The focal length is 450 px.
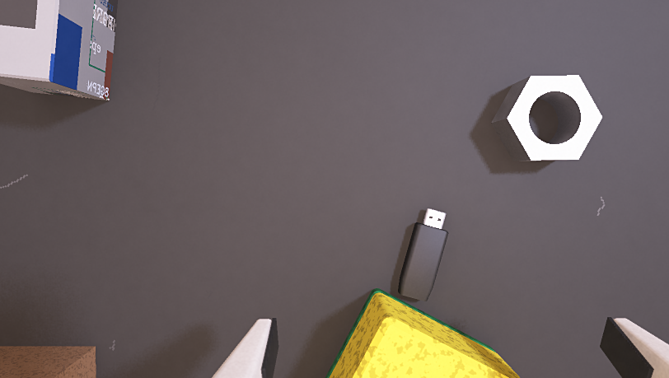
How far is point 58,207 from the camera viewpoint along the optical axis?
7.33 inches

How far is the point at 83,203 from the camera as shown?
7.34 inches

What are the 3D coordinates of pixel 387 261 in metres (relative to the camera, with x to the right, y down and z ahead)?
(0.022, 0.030, 0.190)

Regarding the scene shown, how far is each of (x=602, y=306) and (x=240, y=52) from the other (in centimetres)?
18.7

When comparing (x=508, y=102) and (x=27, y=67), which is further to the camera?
(x=508, y=102)

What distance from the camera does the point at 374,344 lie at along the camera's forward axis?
0.496ft

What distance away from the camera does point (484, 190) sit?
0.623 ft

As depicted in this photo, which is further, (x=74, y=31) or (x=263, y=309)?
(x=263, y=309)

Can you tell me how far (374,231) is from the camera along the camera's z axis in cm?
19.0

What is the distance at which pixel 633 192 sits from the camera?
19.1 centimetres

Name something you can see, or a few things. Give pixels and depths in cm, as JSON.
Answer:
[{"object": "plug", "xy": [423, 256], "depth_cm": 18.3}, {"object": "nut", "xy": [568, 111], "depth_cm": 18.1}]

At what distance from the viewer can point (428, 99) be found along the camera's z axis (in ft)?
0.617

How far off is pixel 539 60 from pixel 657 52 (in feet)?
0.165

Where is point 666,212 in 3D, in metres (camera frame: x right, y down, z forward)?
(0.142, 0.010, 0.192)

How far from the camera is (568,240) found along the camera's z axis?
0.192 m

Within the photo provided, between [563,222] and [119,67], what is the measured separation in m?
0.195

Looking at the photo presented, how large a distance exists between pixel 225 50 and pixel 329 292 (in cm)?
10.9
